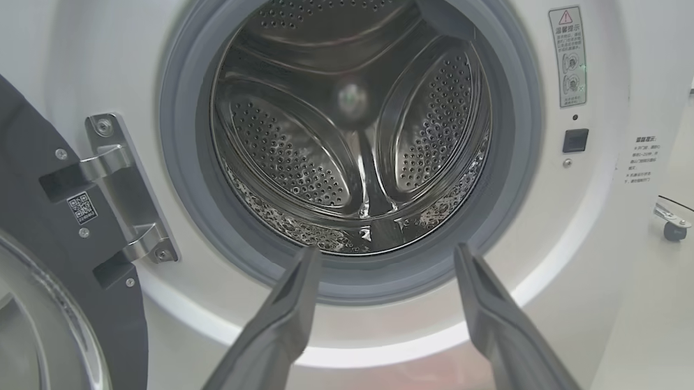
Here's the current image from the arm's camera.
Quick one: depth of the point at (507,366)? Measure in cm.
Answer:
Close to 6.4 centimetres.
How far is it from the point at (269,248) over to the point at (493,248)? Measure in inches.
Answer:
I'd say 9.0 inches.
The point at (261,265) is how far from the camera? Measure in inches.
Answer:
Depth: 13.4 inches.
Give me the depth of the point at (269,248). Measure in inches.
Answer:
14.0 inches.
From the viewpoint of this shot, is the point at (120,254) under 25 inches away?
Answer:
Yes.
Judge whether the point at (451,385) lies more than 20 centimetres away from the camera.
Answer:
Yes.
